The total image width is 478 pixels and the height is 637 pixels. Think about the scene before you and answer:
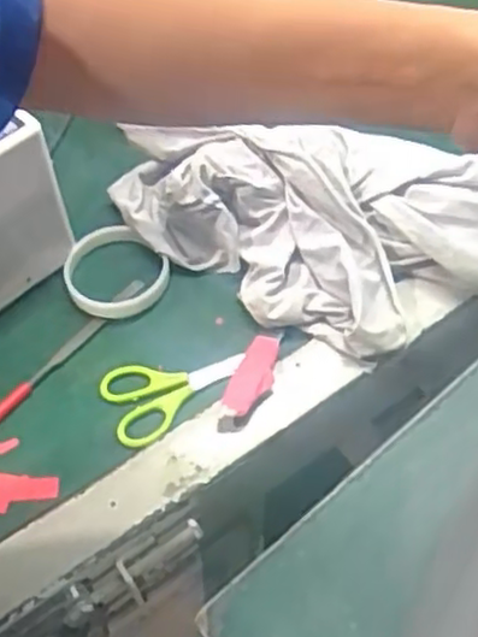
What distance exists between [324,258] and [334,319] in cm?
4.7

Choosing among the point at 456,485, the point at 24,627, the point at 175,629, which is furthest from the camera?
the point at 175,629

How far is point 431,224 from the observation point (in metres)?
0.637

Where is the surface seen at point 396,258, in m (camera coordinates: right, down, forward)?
(0.121, -0.047, 0.643)

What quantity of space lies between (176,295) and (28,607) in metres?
0.255

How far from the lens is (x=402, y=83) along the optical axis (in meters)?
0.307

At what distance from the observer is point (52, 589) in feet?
1.723

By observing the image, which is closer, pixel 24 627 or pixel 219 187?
pixel 24 627

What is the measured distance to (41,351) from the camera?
0.622 m

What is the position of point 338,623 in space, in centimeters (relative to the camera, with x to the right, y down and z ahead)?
(6.2, 19.2, 53.1)

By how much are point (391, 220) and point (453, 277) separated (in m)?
0.063

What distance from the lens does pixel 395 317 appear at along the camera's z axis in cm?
60.9

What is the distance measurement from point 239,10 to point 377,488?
0.364m

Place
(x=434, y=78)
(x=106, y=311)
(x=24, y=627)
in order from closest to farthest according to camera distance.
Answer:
(x=434, y=78), (x=24, y=627), (x=106, y=311)

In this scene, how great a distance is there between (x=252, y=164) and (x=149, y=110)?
1.014 ft

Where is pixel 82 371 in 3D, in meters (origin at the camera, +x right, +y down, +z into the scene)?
(-0.117, 0.040, 0.611)

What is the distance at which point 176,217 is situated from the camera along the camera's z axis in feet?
2.130

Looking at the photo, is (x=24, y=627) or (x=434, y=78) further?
(x=24, y=627)

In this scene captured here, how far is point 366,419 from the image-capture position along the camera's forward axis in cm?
67.4

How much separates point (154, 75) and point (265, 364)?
12.31 inches

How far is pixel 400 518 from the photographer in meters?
0.566

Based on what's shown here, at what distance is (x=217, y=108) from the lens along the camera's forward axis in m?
0.338

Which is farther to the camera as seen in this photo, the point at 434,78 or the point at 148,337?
the point at 148,337
